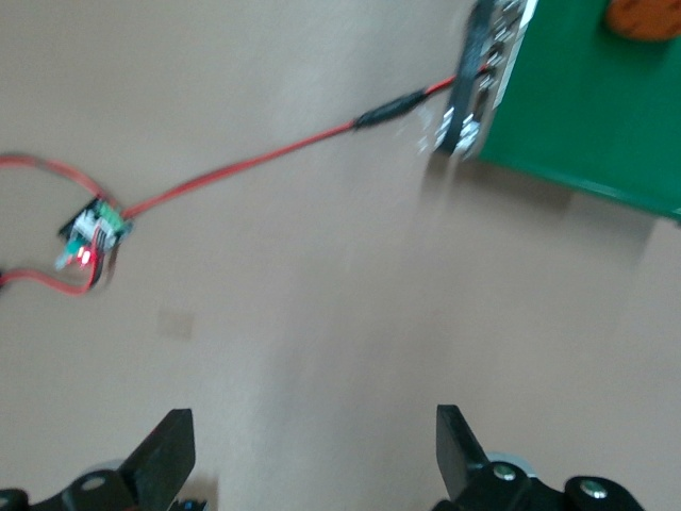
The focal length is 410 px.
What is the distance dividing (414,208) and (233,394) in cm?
21.5

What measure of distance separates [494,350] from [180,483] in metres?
0.27

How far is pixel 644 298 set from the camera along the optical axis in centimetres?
33.5

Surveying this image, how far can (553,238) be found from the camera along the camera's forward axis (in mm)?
328

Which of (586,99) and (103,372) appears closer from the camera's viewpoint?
(586,99)

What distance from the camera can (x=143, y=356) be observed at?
342mm

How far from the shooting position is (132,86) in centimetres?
31.1

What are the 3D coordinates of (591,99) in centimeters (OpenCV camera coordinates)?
(15.0, -9.8, 24.8)

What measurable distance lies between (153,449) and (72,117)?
29.7 centimetres

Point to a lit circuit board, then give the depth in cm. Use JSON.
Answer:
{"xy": [90, 240], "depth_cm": 31.7}

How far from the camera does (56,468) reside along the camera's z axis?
1.169ft

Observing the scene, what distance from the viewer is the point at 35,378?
34.4 cm

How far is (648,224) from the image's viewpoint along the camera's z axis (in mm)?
326

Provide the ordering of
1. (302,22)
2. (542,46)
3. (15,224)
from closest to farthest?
(542,46), (302,22), (15,224)

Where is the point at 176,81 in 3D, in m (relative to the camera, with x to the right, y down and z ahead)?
(-0.127, -0.136, 0.311)

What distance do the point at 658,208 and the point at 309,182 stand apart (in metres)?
0.24

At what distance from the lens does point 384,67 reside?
309 millimetres
